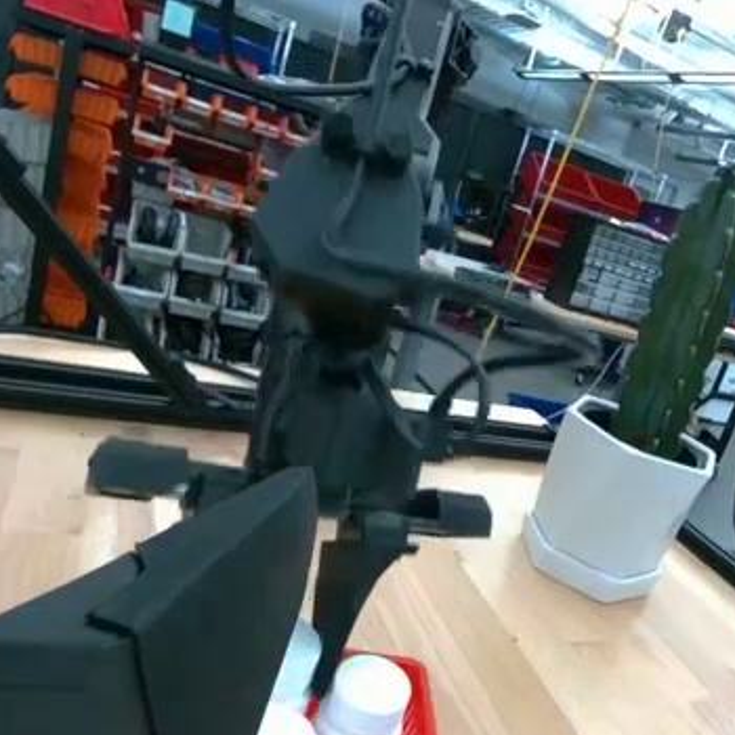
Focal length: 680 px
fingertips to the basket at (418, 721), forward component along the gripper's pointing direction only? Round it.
Still 0.15 m.

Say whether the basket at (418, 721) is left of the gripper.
yep

